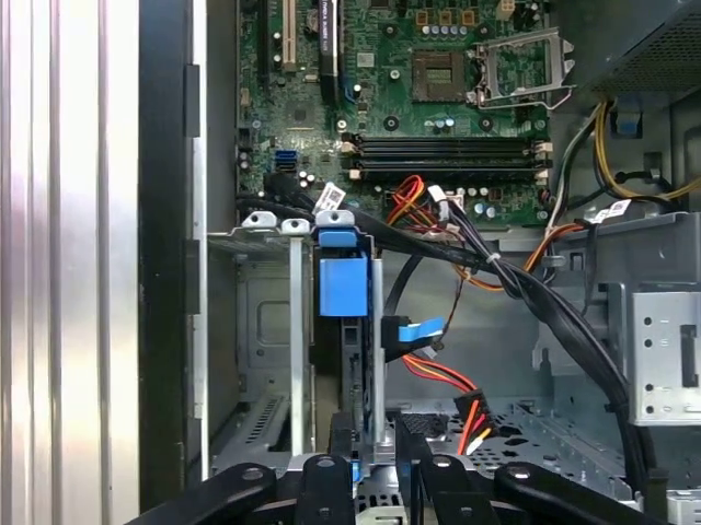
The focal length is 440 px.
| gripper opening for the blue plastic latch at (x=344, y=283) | 2.2 cm |
